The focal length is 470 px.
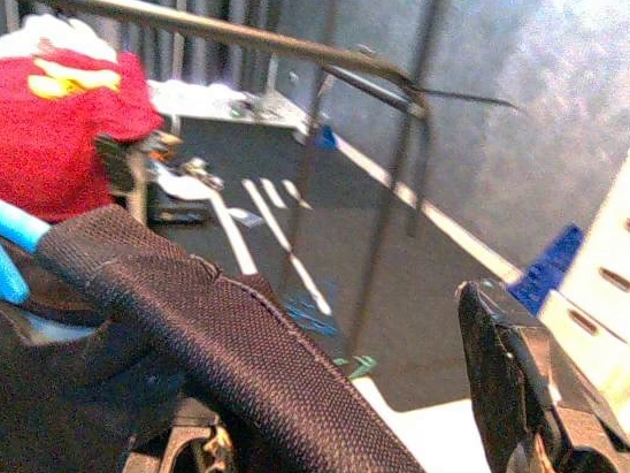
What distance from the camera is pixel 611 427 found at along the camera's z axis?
0.213 feet

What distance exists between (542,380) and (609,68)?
1.70 meters

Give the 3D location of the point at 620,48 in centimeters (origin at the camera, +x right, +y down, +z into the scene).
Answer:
(91.7, -56.3, 139.7)

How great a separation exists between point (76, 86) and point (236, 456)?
1452 mm

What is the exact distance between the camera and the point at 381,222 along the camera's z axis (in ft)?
2.22

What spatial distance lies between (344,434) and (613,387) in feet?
4.22

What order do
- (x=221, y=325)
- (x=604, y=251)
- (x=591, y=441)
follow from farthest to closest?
(x=604, y=251), (x=221, y=325), (x=591, y=441)

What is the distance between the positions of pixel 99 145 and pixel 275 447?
1.20m

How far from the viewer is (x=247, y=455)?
80mm

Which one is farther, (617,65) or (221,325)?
(617,65)

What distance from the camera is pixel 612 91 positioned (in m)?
1.42

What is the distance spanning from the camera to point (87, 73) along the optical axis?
135.2 cm

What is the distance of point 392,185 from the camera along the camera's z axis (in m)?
0.66

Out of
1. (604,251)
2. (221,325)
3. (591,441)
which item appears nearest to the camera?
(591,441)

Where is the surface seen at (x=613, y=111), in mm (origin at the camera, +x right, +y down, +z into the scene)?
(909, -382, 1415)

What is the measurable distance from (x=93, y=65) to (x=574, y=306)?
60.03 inches

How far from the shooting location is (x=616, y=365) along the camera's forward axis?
3.547 ft

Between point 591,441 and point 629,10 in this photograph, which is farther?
point 629,10

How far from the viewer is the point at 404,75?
24.18 inches

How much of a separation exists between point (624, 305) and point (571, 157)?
0.63 m

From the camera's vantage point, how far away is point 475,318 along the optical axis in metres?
0.09

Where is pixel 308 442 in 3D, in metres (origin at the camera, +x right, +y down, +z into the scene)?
(-0.001, 0.032, 0.073)

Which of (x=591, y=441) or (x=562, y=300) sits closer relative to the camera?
(x=591, y=441)
